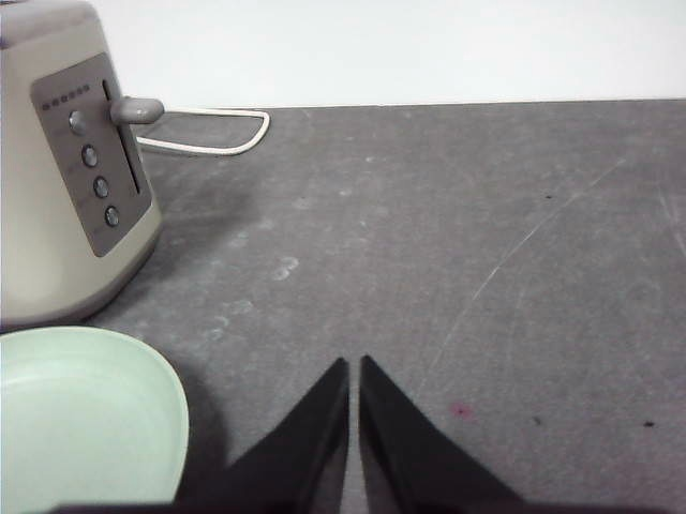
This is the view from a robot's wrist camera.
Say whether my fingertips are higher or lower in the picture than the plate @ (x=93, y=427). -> higher
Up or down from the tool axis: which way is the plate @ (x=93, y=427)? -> down
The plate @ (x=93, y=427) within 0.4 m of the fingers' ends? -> yes
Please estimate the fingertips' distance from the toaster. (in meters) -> 0.245 m
